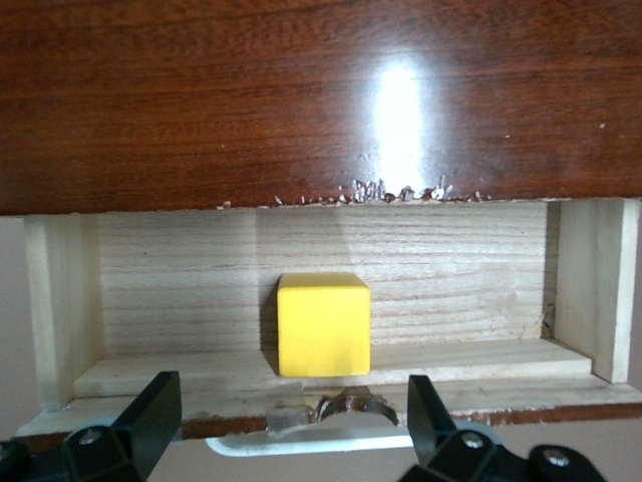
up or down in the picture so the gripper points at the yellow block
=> up
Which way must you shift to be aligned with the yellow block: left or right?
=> right
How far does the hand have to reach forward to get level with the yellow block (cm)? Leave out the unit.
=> 5
